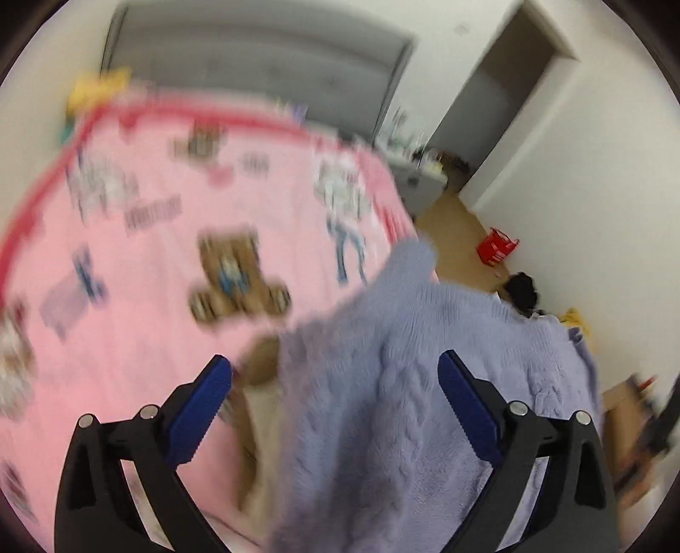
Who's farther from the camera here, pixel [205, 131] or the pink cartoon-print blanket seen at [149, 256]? pixel [205, 131]
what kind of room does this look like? It looks like a bedroom with a bed and a grey headboard.
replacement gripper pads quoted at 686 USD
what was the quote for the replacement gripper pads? 686 USD
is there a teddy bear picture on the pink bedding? Yes, there's a brown teddy bear printed on it.
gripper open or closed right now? Open
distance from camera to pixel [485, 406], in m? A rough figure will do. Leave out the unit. 0.07
